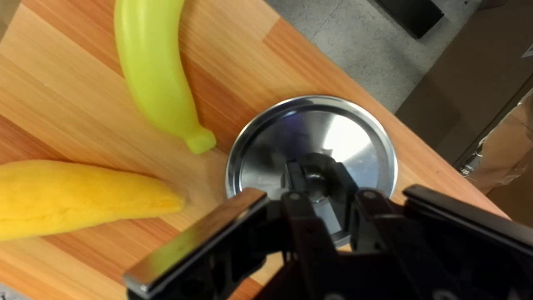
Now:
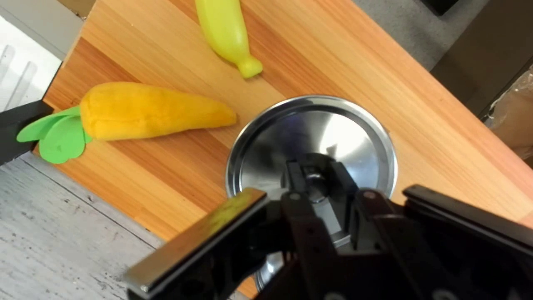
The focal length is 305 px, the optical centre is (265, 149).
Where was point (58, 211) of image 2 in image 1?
out of view
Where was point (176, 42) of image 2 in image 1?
[106, 107]
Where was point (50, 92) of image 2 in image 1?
out of view
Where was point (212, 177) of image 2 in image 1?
hidden
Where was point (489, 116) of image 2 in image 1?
[478, 155]
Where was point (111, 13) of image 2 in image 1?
[18, 71]
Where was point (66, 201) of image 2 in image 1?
out of view
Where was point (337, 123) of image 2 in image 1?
moved
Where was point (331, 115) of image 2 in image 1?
moved
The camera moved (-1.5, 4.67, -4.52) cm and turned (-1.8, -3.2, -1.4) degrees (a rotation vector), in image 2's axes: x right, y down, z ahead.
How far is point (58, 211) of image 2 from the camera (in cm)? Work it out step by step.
In image 1: out of view, so can't triangulate
Depth ≈ 23.1 cm
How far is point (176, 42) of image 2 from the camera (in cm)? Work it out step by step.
In image 1: (106, 107)
Lens distortion: small
Corrected for the turn = (106, 107) rotated by (1.8, 3.2, 1.4) degrees = (128, 95)
Shift in y = 95 - 42 = 53 px
Pixels from centre = 95 - 149 = -54 px
Depth = (focal length * move down - pixels from centre * move ahead) / shift = (305 * 4.67 - (-54) * (-4.52)) / 53 = (1424.35 - 244.08) / 53 = 1180.27 / 53 = 22.3 cm
